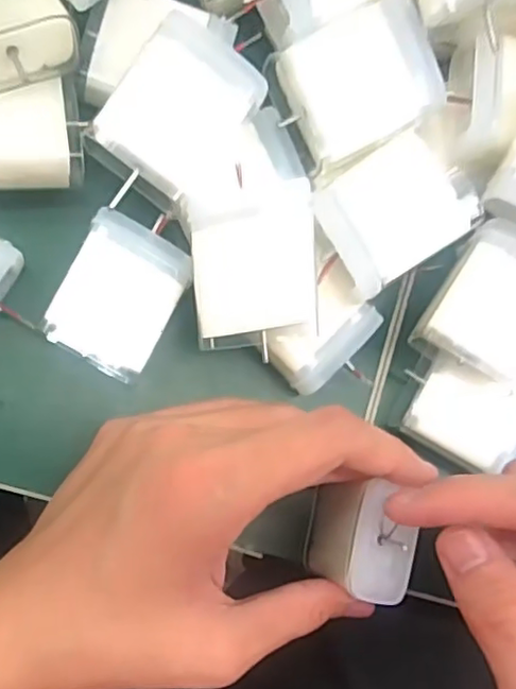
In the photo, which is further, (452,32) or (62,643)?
(452,32)

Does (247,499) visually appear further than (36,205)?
No

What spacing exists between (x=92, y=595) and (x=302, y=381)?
0.114m

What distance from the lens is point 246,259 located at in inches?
9.35

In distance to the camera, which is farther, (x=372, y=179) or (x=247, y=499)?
(x=372, y=179)

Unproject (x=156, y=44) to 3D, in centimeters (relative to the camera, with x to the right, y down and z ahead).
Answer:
(-3.6, -9.6, 23.9)

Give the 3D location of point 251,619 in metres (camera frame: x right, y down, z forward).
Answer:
(-0.002, 0.091, 0.204)

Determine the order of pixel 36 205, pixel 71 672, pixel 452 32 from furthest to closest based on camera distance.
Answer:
pixel 452 32 → pixel 36 205 → pixel 71 672

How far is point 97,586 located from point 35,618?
0.083 feet

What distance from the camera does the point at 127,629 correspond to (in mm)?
183

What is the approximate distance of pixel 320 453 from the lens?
194mm

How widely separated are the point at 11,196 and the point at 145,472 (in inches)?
4.58

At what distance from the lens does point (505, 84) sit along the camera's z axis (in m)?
0.268

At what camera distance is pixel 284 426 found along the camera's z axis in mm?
195

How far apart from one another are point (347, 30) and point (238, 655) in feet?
0.701

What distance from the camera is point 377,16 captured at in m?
0.259

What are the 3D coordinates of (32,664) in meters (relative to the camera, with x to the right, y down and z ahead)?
(-0.070, 0.100, 0.182)

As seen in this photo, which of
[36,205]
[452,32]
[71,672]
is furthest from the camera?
[452,32]

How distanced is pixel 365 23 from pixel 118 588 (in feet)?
0.679

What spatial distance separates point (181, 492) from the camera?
18.3 centimetres

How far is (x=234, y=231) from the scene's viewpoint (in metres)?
0.237

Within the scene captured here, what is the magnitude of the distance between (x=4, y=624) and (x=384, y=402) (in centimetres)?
17.2

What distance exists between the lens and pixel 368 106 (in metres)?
0.255
